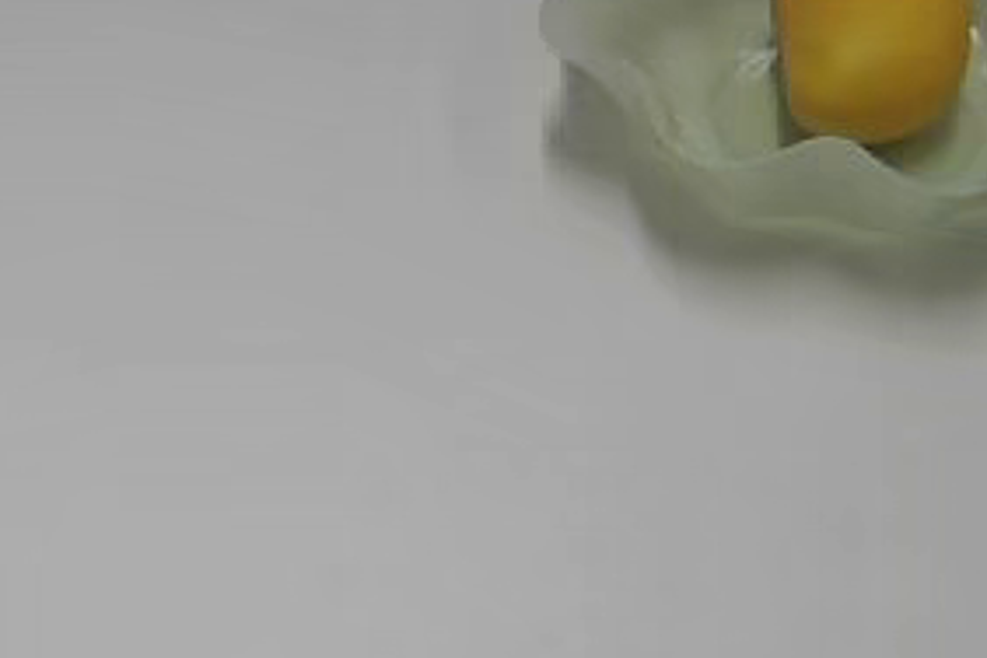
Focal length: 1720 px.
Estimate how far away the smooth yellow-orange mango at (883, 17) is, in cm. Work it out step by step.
Physical size: about 6.0 cm
Endpoints: (778, 17), (971, 17)
Size in the image = 971 - 778 = 193 px
Distance = focal length * physical size / size in the image = 1720 * 6.0 / 193 = 53.5 cm
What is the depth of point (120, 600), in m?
0.45
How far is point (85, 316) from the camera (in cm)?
53.0
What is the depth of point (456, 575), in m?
0.46
